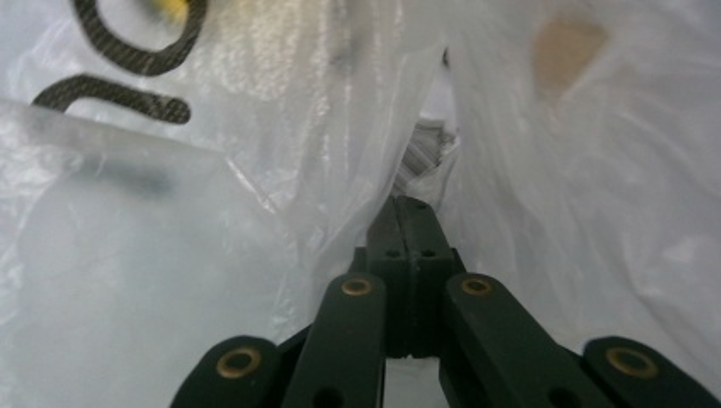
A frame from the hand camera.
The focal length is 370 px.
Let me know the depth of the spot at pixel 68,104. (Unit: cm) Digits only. 10.3
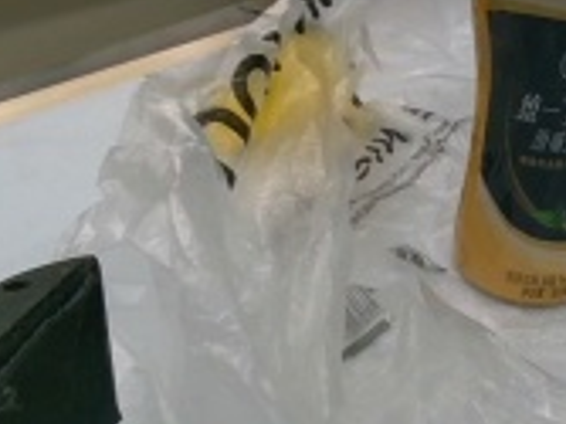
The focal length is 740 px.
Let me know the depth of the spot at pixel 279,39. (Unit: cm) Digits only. 30.1
